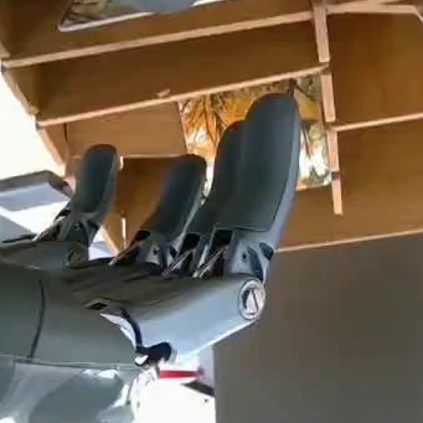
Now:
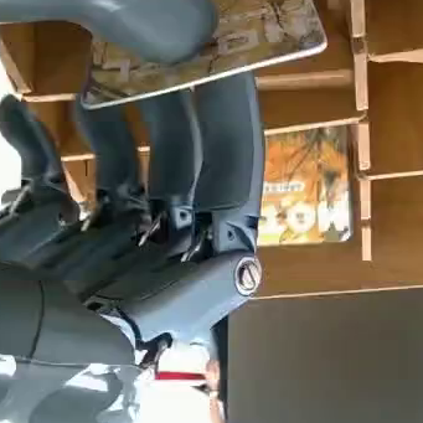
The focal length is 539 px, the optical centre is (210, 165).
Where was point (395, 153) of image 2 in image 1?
[358, 104]
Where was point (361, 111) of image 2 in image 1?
[323, 62]
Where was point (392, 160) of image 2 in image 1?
[356, 112]
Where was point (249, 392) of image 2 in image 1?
[234, 356]
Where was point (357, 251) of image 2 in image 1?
[329, 204]
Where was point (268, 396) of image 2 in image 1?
[252, 358]
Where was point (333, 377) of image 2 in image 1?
[313, 337]
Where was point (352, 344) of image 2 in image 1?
[331, 304]
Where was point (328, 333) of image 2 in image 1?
[307, 296]
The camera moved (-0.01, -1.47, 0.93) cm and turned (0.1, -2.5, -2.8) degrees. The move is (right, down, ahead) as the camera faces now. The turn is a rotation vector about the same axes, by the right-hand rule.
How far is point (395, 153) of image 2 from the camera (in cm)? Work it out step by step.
In image 1: (358, 104)
Lens distortion: small
Without the rotation = (358, 104) rotated by (-0.1, 2.5, 2.8) degrees = (386, 112)
Parallax in y = 112 − 153 = -41 px
Pixels from centre = 112 − 165 = -53 px
Depth = (focal length × move down − pixels from centre × move ahead) / parallax = (539 × (-1.47) − (-53) × 0.93) / (-41) = (-792.33 − (-49.29)) / (-41) = -743.04 / (-41) = 18.1 cm
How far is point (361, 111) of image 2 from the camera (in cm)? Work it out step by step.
In image 1: (323, 62)
Lens distortion: small
Without the rotation = (323, 62) rotated by (-0.1, 2.5, 2.8) degrees = (353, 68)
Parallax in y = 68 − 111 = -43 px
Pixels from centre = 68 − 165 = -97 px
Depth = (focal length × move down − pixels from centre × move ahead) / parallax = (539 × (-1.47) − (-97) × 0.93) / (-43) = (-792.33 − (-90.21)) / (-43) = -702.12 / (-43) = 16.3 cm
